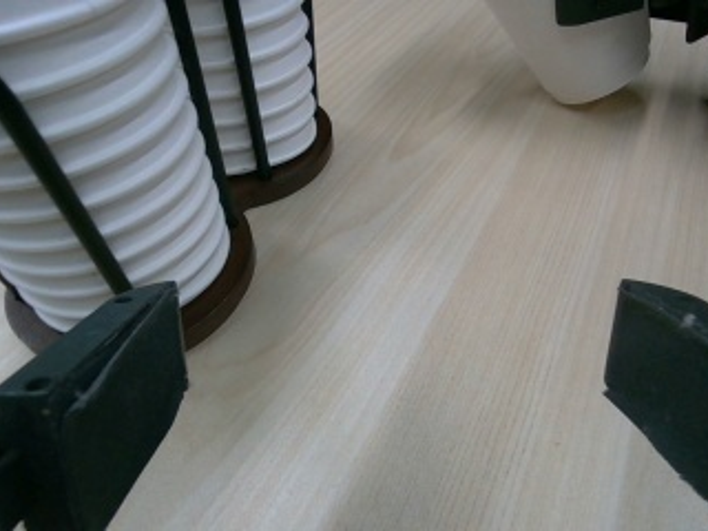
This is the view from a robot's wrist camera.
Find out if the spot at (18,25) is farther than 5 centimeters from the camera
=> yes
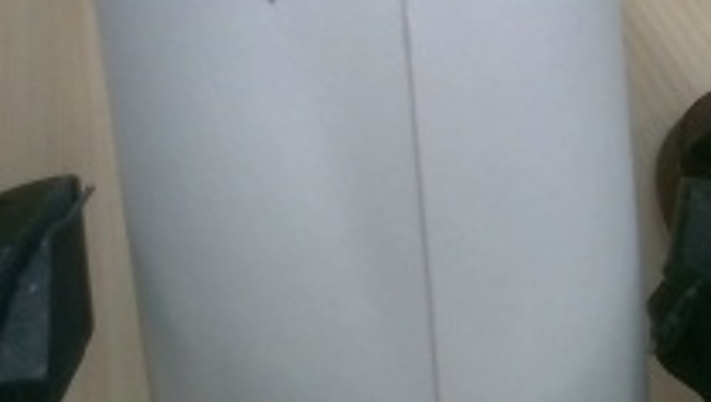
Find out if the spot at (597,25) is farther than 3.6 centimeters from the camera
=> yes
